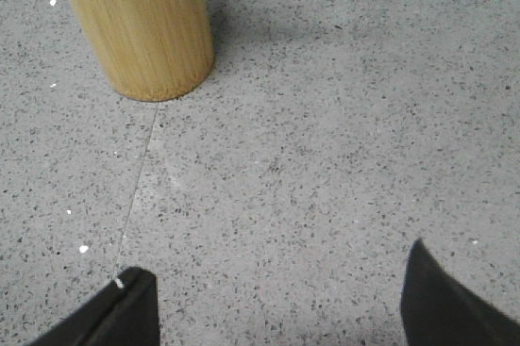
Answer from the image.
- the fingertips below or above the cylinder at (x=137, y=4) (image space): below
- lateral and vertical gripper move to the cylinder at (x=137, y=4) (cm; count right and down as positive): -8, -7
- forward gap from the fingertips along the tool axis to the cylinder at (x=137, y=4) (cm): 17
